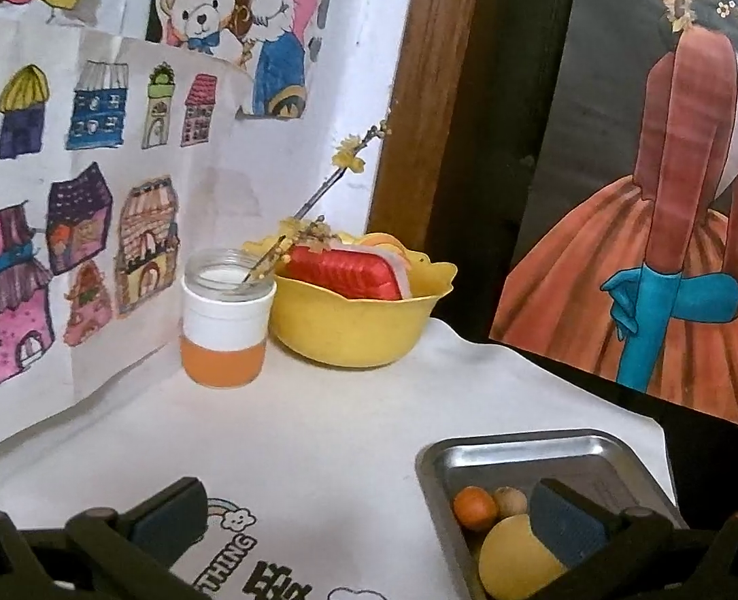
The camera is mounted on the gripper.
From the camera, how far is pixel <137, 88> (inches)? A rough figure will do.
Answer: Around 12 in.
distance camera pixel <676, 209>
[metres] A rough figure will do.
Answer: 0.68 m or so.
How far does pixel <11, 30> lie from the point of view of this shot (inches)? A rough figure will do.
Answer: Roughly 8 in.
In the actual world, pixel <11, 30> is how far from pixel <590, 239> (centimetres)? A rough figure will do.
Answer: Just about 78 cm.
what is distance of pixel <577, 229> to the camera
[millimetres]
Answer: About 750 mm.
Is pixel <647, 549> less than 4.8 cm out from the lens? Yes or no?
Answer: no
